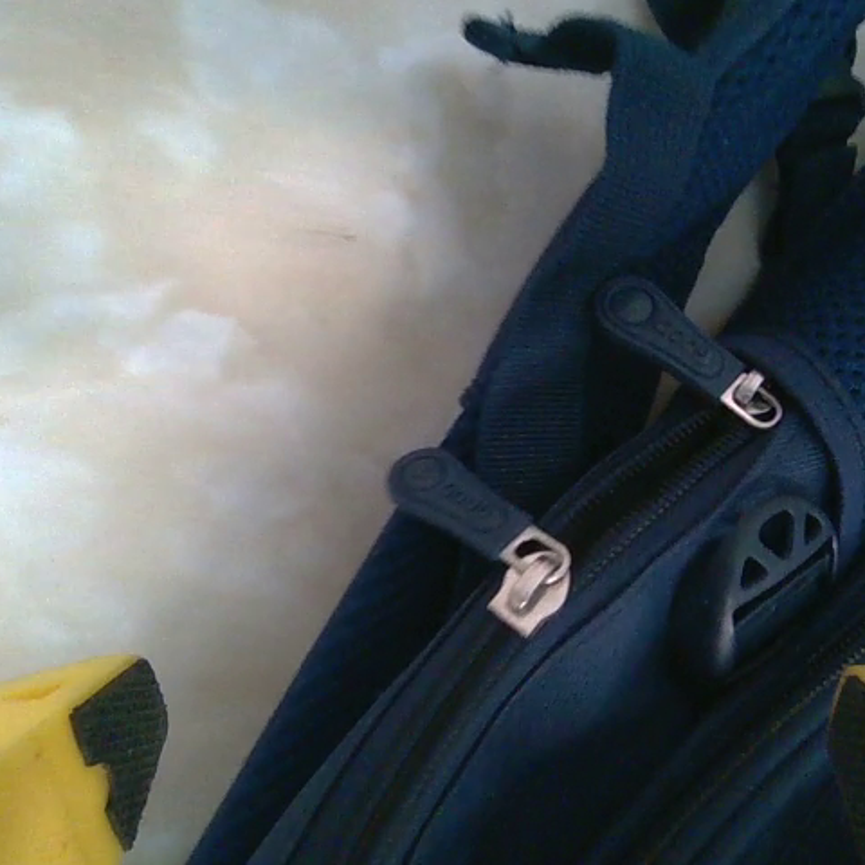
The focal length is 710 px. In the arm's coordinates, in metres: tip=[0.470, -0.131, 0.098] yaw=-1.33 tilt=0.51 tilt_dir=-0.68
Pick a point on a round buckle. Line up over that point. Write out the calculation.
Round buckle: at (763, 568)
Where the gripper would land: (454, 650)
Gap right in the picture ~ 0.051 m
Gap up in the picture ~ 0.009 m
Picture right, in the arm's axes = (cos(yaw), sin(yaw)) = (cos(-1.33), sin(-1.33)) = (0.238, -0.971)
Picture up, in the arm's axes = (-sin(yaw), cos(yaw)) = (0.971, 0.238)
Move = gap right * picture right + gap up * picture up = 0.051 * (0.238, -0.971) + 0.009 * (0.971, 0.238) = (0.021, -0.047) m
Target = tip + move = (0.470, -0.131) + (0.021, -0.047) = (0.491, -0.178) m
Length of the move = sqrt(0.021**2 + (-0.047)**2) = 0.051 m
Lined up before the move (within 0.02 m)? 0.051 >= 0.02, so no
